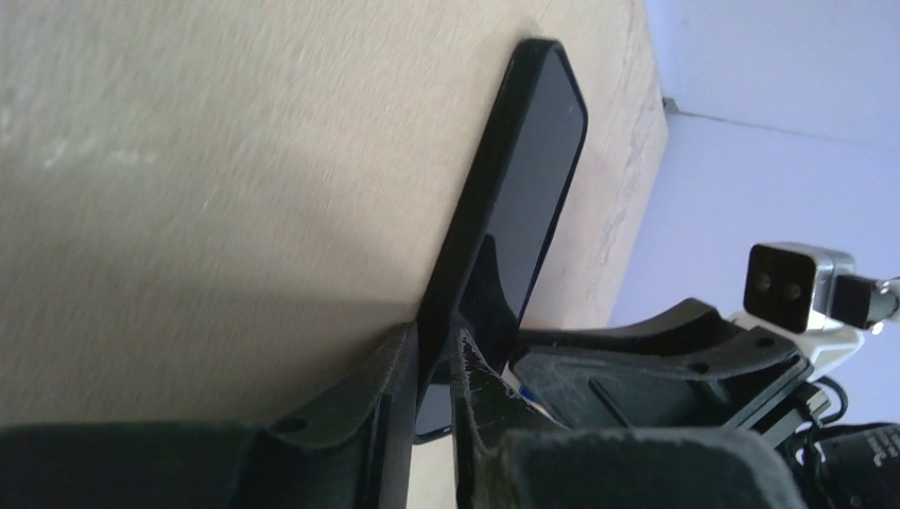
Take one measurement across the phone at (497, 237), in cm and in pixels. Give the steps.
Physical size ≈ 15.1 cm
Edge pixels: (426, 440), (564, 52)
Size in the image = sqrt((564 - 426)^2 + (440 - 52)^2) = 412 px
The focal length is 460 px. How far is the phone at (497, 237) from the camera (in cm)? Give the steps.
Depth = focal length * physical size / size in the image = 460 * 15.1 / 412 = 16.9 cm
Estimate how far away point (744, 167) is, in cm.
58.0
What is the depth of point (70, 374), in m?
0.07
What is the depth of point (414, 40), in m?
0.11
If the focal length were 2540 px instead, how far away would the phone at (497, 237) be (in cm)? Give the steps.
Depth = focal length * physical size / size in the image = 2540 * 15.1 / 412 = 93.1 cm
